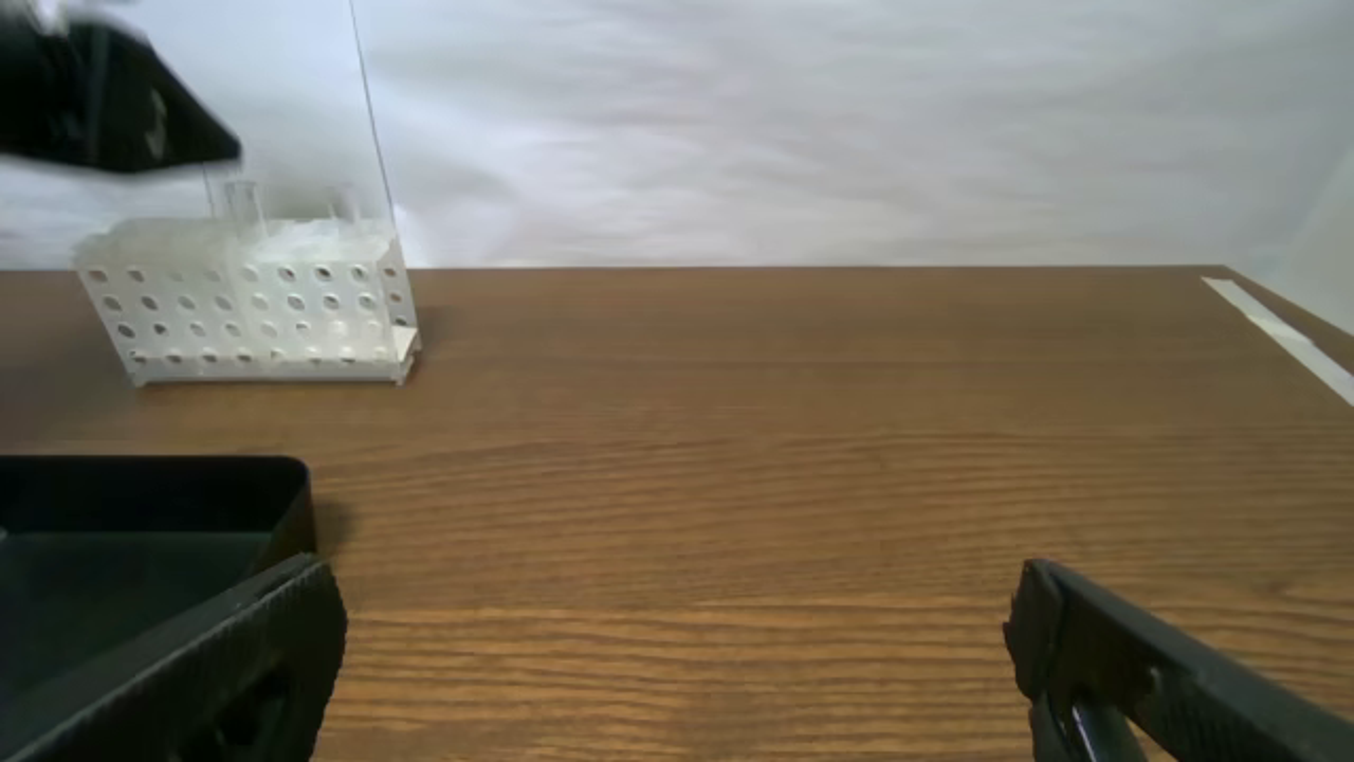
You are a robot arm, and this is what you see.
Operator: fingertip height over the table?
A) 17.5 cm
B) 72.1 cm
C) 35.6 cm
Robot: A
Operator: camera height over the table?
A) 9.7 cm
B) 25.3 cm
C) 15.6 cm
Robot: B
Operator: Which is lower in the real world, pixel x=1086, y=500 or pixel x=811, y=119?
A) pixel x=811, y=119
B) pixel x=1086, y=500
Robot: B
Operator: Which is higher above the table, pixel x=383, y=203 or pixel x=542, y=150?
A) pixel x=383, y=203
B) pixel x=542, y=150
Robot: B
